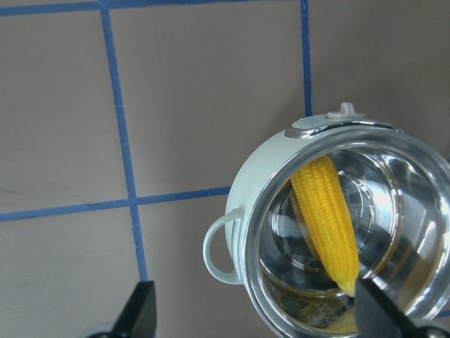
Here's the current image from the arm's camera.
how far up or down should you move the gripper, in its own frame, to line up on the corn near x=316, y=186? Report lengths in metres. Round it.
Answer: Move the gripper 0.02m up.
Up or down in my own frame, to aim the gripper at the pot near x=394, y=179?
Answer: You'd move up.
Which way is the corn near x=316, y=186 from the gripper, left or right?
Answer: right
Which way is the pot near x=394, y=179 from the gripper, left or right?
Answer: right
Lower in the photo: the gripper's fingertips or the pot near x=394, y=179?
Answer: In the photo, the gripper's fingertips appear lower than the pot near x=394, y=179.
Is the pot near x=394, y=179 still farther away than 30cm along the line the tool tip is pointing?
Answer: No.
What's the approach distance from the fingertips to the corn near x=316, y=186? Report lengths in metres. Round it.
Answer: About 0.19m along the axis.
